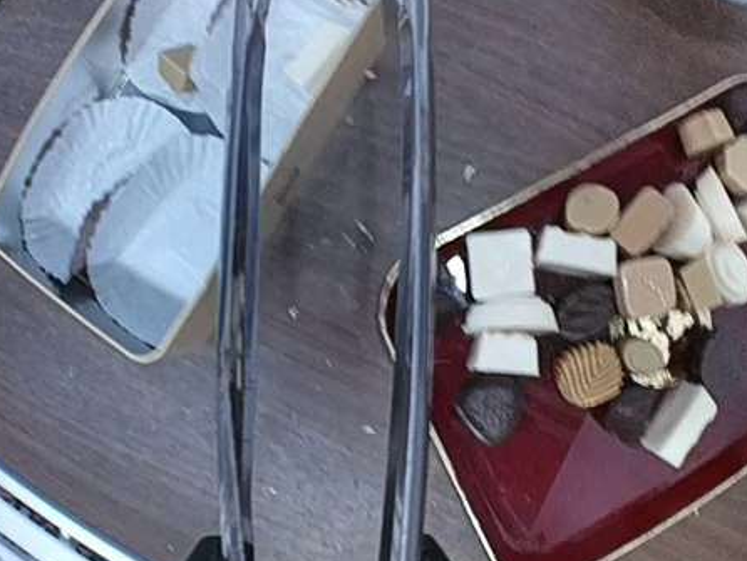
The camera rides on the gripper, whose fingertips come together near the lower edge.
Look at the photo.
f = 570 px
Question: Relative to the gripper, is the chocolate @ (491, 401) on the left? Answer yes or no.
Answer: No

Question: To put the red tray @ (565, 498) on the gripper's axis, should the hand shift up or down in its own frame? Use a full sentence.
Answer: In gripper coordinates, pointing straight at the red tray @ (565, 498) requires the gripper to move down.

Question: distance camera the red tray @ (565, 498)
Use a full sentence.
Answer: The red tray appears at a camera distance of 23.0 cm.

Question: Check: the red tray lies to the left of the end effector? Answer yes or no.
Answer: No

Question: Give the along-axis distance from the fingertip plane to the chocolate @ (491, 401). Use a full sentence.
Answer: Looking down the gripper's axis, the fingertips are behind the chocolate @ (491, 401) by 11.9 cm.

